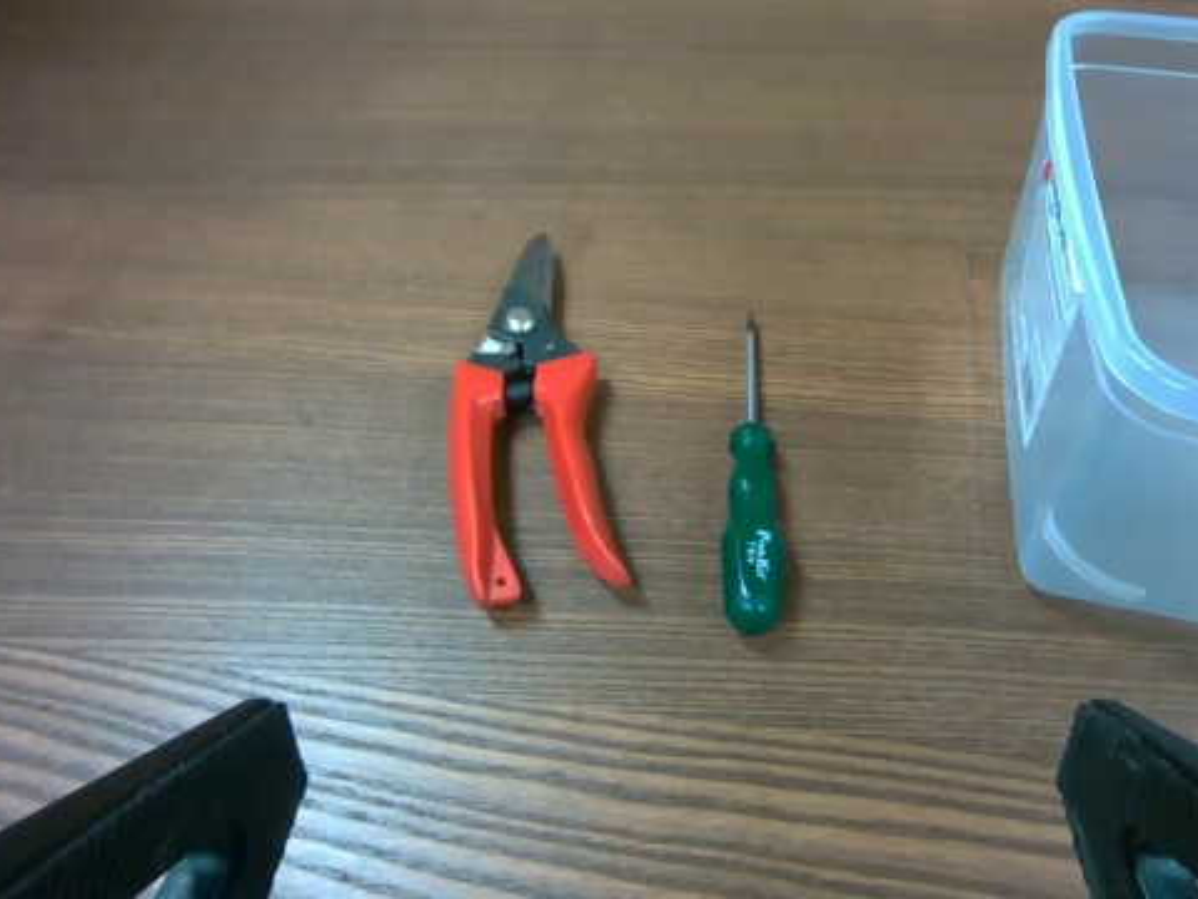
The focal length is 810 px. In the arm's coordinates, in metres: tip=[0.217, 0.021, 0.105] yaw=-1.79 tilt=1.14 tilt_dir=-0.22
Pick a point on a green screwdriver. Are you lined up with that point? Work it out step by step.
Green screwdriver: pixel (757, 500)
Where the gripper would land, going straight down: below the picture
Offset right in the picture ≈ 0.022 m
Offset up in the picture ≈ 0.110 m
Picture right, in the arm's axes = (cos(yaw), sin(yaw)) = (cos(-1.79), sin(-1.79)) = (-0.217, -0.976)
Picture up, in the arm's axes = (-sin(yaw), cos(yaw)) = (0.976, -0.217)
Move = offset right × picture right + offset up × picture up = 0.022 × (-0.217, -0.976) + 0.110 × (0.976, -0.217) = (0.103, -0.045) m
Target = tip + move = (0.217, 0.021) + (0.103, -0.045) = (0.320, -0.024) m
Length of the move = √(0.103² + (-0.045)²) = 0.112 m
Lined up (within 0.02 m)? 0.112 ≥ 0.02, so no
